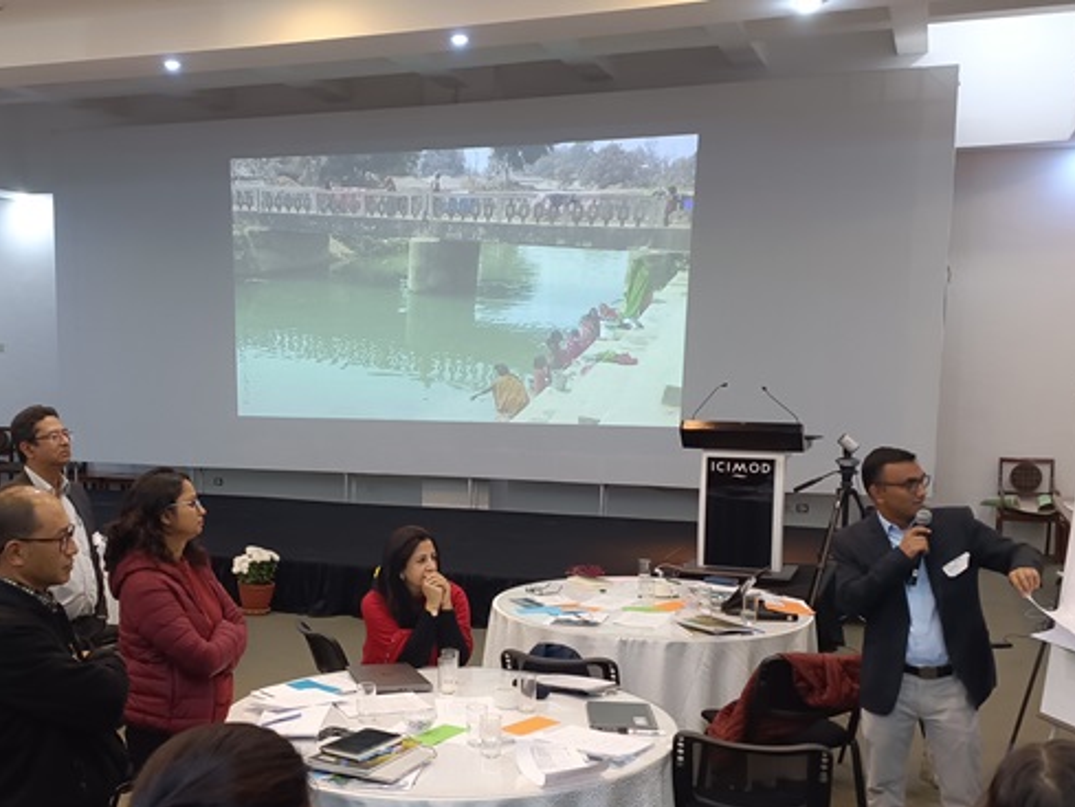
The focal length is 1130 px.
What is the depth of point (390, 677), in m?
3.535
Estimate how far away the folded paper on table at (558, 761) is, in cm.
284.8
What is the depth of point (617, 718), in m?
3.254
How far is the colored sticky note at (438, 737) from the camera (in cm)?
310.7
